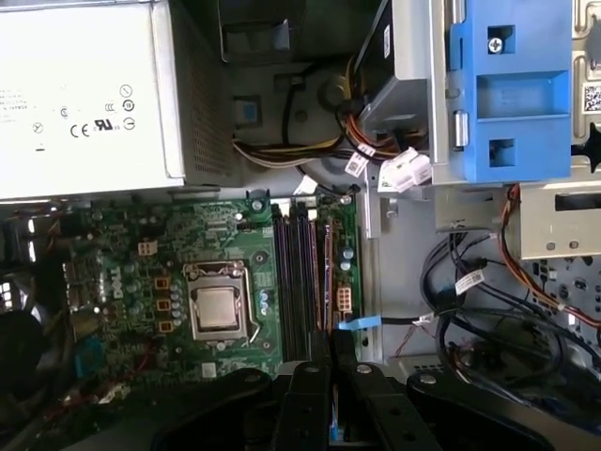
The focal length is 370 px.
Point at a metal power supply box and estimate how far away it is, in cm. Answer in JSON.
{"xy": [115, 98], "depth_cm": 15.5}
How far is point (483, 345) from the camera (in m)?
0.31
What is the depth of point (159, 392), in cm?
31.8
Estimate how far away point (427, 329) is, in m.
0.30
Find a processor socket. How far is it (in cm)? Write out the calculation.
Pixel: (218, 284)
Edge pixels: (215, 262), (227, 340)
Apparent size = √((227 − 215)² + (340 − 262)²) = 79 px
Actual size ≈ 6.7 cm
Distance = focal length × actual size / apparent size = 370 × 6.7 / 79 = 31.4 cm
